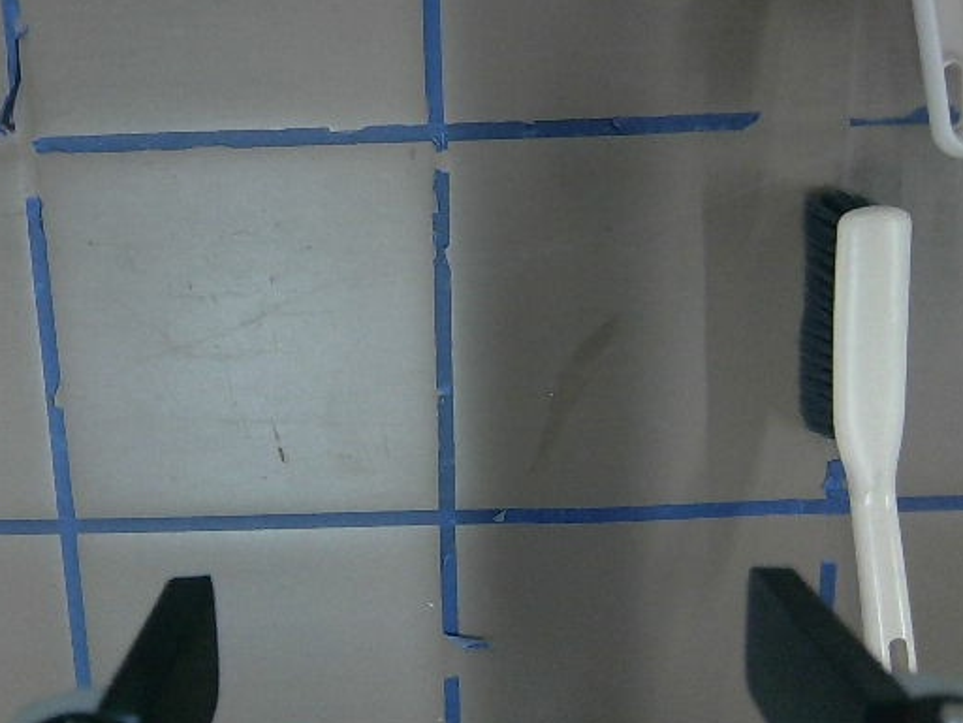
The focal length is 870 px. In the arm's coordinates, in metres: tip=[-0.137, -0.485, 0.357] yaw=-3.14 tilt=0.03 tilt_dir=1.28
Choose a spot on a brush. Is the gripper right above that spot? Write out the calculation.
Brush: pixel (860, 241)
Going straight down, the gripper lands at: (437, 296)
Offset right in the picture ≈ 0.221 m
Offset up in the picture ≈ 0.034 m
Picture right, in the arm's axes = (cos(yaw), sin(yaw)) = (cos(-3.14), sin(-3.14)) = (-1.000, -0.002)
Picture up, in the arm's axes = (-sin(yaw), cos(yaw)) = (0.002, -1.000)
Move = offset right × picture right + offset up × picture up = 0.221 × (-1.000, -0.002) + 0.034 × (0.002, -1.000) = (-0.221, -0.034) m
New position = tip + move = (-0.137, -0.485) + (-0.221, -0.034) = (-0.358, -0.519) m
Length of the move = √((-0.221)² + (-0.034)²) = 0.224 m
Lined up (within 0.02 m)? 0.224 ≥ 0.02, so no
